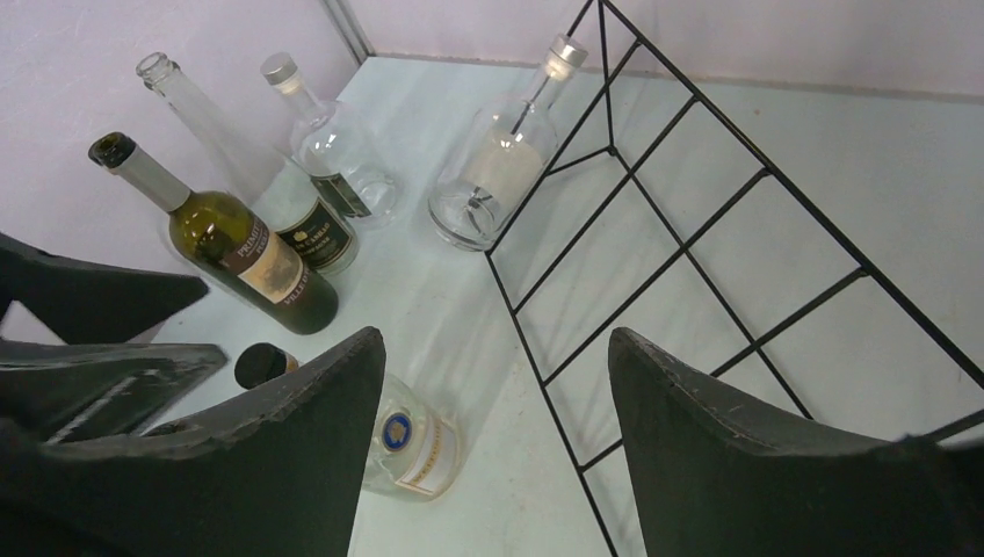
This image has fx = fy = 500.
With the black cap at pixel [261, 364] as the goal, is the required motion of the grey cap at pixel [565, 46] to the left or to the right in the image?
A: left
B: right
A
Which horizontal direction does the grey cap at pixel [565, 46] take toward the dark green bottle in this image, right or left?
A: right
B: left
B
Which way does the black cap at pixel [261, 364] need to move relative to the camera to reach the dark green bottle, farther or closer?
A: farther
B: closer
A
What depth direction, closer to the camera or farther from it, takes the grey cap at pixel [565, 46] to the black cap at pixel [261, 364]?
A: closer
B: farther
A
